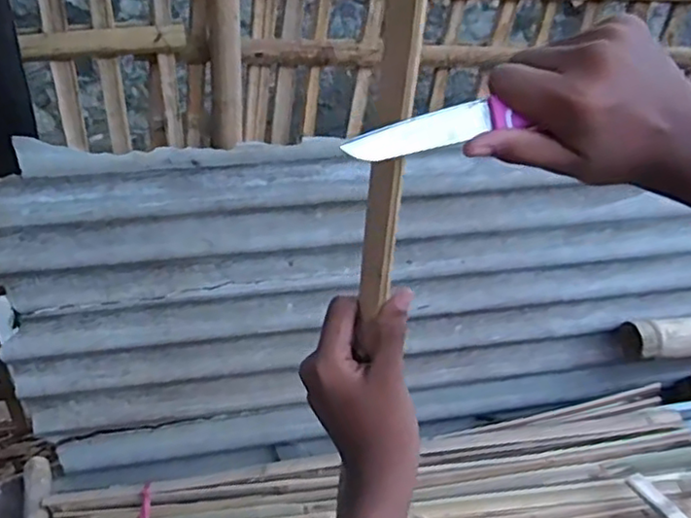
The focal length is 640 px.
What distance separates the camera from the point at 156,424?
1.07m

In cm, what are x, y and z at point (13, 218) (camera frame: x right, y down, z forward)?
(-49.8, -6.1, 87.8)

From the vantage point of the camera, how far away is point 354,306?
0.43 meters

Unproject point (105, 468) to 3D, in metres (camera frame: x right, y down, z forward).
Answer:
(-0.411, 0.357, 1.023)

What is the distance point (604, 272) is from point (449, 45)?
489 millimetres

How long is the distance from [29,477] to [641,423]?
38.04 inches

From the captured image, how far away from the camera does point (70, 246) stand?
922 millimetres

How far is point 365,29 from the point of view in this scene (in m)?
1.13

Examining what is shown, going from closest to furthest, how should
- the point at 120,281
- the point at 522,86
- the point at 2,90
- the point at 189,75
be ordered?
the point at 522,86 → the point at 2,90 → the point at 120,281 → the point at 189,75

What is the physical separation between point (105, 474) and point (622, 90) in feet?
3.17

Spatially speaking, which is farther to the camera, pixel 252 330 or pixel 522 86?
pixel 252 330

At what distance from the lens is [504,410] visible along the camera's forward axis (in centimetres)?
128.8

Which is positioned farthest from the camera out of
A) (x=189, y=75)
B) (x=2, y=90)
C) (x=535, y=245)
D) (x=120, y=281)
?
(x=535, y=245)

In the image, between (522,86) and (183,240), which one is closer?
(522,86)

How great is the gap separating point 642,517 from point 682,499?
2.20 inches

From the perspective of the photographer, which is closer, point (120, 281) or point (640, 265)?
point (120, 281)

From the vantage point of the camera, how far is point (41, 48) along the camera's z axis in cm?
94.2

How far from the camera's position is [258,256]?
1041 mm

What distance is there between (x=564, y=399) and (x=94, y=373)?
875 millimetres

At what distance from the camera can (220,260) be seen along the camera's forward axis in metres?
1.02

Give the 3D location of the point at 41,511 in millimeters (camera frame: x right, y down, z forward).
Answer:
(-481, 399, 931)

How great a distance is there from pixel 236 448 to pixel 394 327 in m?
0.77

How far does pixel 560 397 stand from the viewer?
131.2 cm
